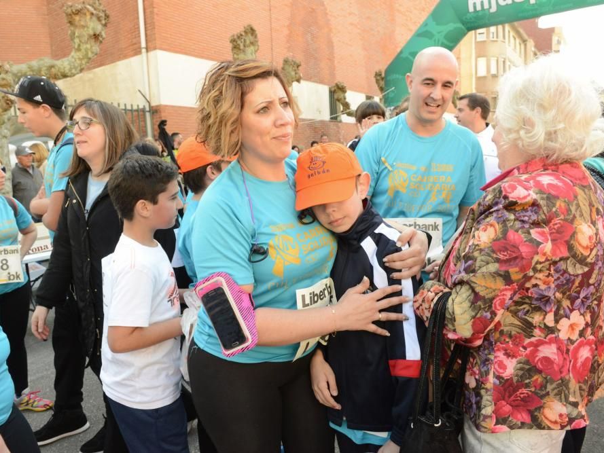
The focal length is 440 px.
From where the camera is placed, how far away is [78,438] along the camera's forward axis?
3080mm

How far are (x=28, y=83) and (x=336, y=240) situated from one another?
8.05 feet

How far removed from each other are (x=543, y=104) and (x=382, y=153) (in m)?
1.15

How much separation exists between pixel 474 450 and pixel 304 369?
664mm

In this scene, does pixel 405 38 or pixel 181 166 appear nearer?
pixel 181 166

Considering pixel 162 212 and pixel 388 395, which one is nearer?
pixel 388 395

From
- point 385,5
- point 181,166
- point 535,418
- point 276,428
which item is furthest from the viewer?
point 385,5

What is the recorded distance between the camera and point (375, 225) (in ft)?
5.54

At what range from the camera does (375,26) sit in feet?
67.4

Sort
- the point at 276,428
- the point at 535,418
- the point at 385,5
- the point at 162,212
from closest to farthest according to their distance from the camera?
the point at 535,418 < the point at 276,428 < the point at 162,212 < the point at 385,5

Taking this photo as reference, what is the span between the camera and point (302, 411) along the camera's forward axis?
5.76ft

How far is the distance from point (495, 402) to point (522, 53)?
52.9m

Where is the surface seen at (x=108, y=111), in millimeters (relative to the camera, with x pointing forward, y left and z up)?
(2556, 1114, 664)

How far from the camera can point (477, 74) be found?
124 ft

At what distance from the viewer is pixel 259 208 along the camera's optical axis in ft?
5.18

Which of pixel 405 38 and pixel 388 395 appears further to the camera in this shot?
pixel 405 38

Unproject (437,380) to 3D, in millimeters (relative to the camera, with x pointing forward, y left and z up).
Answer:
(1468, -453, -514)

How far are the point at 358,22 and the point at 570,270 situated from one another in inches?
802

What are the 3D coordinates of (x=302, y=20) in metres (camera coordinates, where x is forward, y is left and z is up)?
(16.24, 0.00, 7.58)

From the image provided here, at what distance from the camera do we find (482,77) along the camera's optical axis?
36602 millimetres

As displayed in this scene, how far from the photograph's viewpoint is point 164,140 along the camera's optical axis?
366 inches

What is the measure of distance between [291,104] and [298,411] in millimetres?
1223

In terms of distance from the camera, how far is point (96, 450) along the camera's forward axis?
2890 mm
